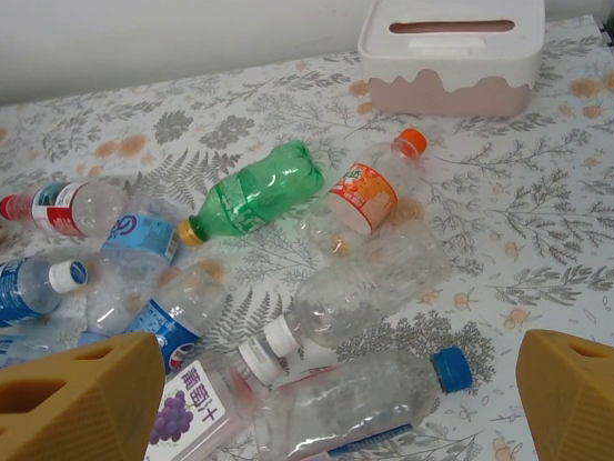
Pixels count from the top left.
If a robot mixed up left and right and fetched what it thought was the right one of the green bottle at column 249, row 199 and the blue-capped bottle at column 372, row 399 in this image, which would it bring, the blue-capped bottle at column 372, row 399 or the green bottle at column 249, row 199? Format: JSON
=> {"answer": "the green bottle"}
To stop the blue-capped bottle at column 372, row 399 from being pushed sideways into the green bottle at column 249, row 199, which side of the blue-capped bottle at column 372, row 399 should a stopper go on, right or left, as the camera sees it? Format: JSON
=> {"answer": "left"}
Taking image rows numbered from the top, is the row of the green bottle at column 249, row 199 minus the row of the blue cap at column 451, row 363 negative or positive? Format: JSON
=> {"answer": "negative"}
